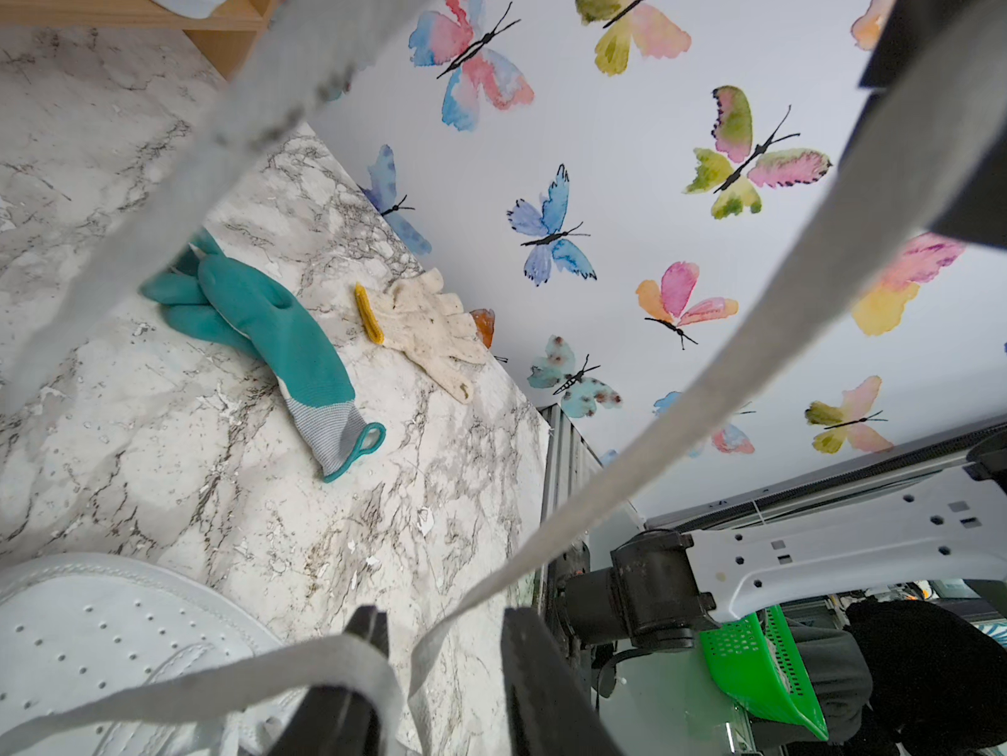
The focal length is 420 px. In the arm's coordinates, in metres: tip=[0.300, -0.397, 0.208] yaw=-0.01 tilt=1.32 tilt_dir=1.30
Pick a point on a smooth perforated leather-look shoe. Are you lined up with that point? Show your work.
Smooth perforated leather-look shoe: pixel (49, 654)
Going straight down, the gripper lands at: (154, 715)
Gap right in the image ≈ -0.055 m
Gap up in the image ≈ 0.007 m
Image right, in the arm's axes = (cos(yaw), sin(yaw)) = (cos(-0.01), sin(-0.01)) = (1.000, -0.010)
Image up, in the arm's axes = (-sin(yaw), cos(yaw)) = (0.010, 1.000)
Move = gap right * image right + gap up * image up = -0.055 * (1.000, -0.010) + 0.007 * (0.010, 1.000) = (-0.055, 0.008) m
Target = tip + move = (0.300, -0.397) + (-0.055, 0.008) = (0.245, -0.389) m
Length of the move = sqrt((-0.055)^2 + 0.008^2) = 0.056 m
Lined up (within 0.02 m)? 0.056 >= 0.02, so no
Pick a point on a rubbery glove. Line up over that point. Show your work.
Rubbery glove: pixel (258, 327)
Going straight down, the gripper lands at: (154, 715)
Gap right in the image ≈ -0.032 m, ignoring height (the point only appears right of the landing spot because of the viewpoint)
Gap up in the image ≈ 0.193 m
Image right, in the arm's axes = (cos(yaw), sin(yaw)) = (cos(-0.01), sin(-0.01)) = (1.000, -0.010)
Image up, in the arm's axes = (-sin(yaw), cos(yaw)) = (0.010, 1.000)
Move = gap right * image right + gap up * image up = -0.032 * (1.000, -0.010) + 0.193 * (0.010, 1.000) = (-0.030, 0.193) m
Target = tip + move = (0.300, -0.397) + (-0.030, 0.193) = (0.270, -0.204) m
Length of the move = sqrt((-0.030)^2 + 0.193^2) = 0.195 m
Lined up already (within 0.02 m)? 0.195 >= 0.02, so no
